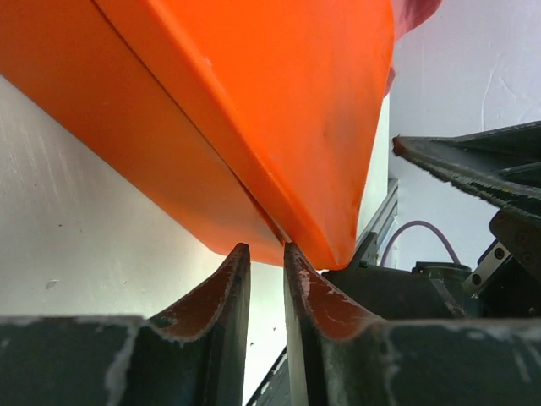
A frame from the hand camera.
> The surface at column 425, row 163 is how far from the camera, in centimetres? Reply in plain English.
Seen from the camera, the surface at column 425, row 163 lies at a depth of 13.3 cm.
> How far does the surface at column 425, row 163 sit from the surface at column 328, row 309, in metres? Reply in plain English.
Straight-line distance, the surface at column 328, row 309 to the surface at column 425, row 163: 0.078 m.
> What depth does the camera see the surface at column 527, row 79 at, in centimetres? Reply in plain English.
In camera coordinates, the surface at column 527, row 79 has a depth of 54.6 cm.
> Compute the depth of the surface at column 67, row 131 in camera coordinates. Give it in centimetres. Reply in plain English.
The z-distance from the camera to the surface at column 67, row 131 is 12.1 cm.
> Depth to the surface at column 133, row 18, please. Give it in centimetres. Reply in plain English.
The depth of the surface at column 133, row 18 is 7.2 cm.
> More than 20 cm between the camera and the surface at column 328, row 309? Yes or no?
No.
